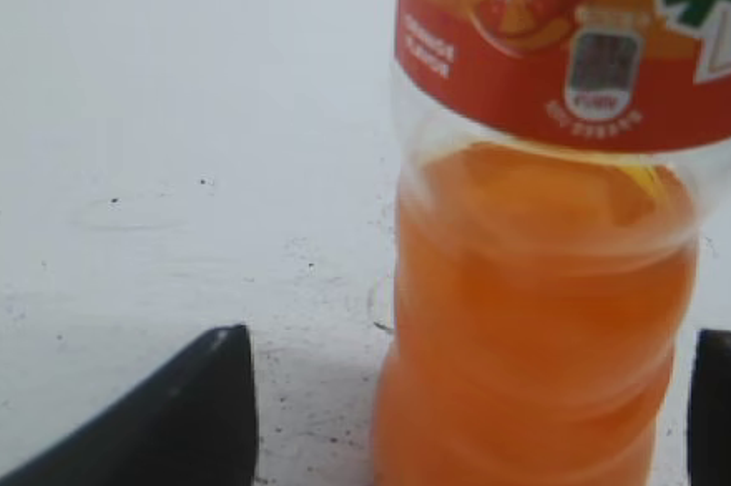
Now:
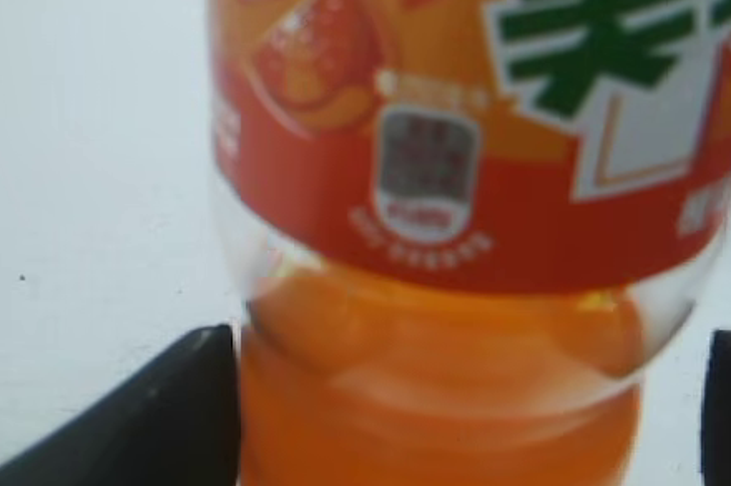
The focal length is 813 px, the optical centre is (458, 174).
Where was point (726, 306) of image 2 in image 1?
out of view
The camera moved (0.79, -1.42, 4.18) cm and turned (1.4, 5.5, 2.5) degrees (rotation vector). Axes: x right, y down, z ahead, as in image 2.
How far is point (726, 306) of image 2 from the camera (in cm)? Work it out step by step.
Same point in image 1: out of view, so can't triangulate
Depth by eye ≈ 25.1 cm
